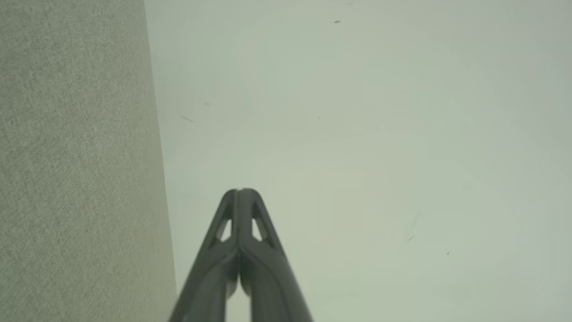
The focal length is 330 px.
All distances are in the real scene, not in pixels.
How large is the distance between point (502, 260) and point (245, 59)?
2.238 ft

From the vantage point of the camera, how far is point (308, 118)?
0.568 m

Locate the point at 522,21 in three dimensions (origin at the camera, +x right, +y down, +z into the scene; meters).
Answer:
(0.324, -0.194, 0.494)

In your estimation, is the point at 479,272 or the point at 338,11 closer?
the point at 338,11

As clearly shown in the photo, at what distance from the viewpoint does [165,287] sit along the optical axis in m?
0.403

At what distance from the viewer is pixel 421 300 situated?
823mm

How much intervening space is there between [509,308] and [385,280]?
0.310m

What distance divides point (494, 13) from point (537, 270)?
579mm

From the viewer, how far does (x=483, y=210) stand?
0.680 m

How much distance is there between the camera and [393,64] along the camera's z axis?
1.713 feet

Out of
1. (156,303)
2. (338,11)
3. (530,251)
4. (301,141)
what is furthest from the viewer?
(530,251)

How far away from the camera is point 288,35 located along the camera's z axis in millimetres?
493

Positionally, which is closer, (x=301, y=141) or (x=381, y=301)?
(x=301, y=141)

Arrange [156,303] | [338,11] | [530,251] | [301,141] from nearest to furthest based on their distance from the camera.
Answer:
[156,303]
[338,11]
[301,141]
[530,251]

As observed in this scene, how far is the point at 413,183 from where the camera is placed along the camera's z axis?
2.107 feet

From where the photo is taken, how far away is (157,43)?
1.594 feet

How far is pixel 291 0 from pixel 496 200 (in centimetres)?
52.6

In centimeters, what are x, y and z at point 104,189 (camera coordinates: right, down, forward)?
(-12.2, 1.9, 20.2)

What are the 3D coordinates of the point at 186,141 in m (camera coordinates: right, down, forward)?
(-0.185, -0.036, 0.586)

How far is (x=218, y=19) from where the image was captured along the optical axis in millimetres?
475

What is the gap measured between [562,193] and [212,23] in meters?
0.690

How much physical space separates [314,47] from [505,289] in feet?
2.328

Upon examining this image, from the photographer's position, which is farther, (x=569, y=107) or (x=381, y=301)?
(x=381, y=301)
